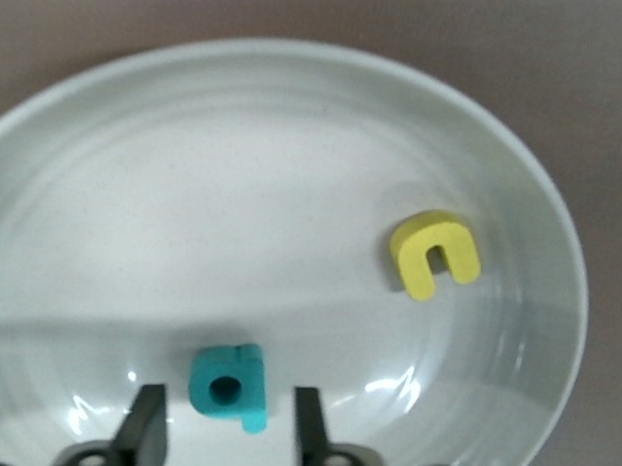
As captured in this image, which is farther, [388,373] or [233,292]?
[388,373]

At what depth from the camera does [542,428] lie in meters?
0.186

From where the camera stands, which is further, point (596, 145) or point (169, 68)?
point (596, 145)

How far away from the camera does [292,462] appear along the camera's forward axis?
207mm

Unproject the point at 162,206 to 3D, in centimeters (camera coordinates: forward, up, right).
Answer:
(15.4, 0.7, -4.2)

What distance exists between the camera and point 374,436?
205 mm

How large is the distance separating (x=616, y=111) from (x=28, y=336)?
0.614 feet

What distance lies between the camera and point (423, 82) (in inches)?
4.99

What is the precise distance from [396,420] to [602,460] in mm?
101

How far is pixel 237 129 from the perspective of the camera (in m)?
0.147

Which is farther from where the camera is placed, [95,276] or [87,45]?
[95,276]

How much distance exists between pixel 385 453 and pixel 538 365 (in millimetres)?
63

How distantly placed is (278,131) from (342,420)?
0.108m

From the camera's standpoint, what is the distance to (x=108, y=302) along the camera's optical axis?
0.165 m

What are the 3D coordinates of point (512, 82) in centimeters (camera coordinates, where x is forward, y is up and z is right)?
(16.0, 4.2, 5.6)

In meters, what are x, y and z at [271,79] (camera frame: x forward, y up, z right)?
(0.135, 0.037, -0.010)

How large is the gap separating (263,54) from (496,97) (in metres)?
0.073

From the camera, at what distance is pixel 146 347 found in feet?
0.572

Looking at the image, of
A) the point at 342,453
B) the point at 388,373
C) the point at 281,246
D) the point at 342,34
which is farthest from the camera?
the point at 388,373

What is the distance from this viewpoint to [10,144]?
0.124m

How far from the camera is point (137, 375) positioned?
0.585 ft

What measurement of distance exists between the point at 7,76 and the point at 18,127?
26 mm

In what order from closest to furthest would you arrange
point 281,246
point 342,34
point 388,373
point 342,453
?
point 342,453
point 342,34
point 281,246
point 388,373
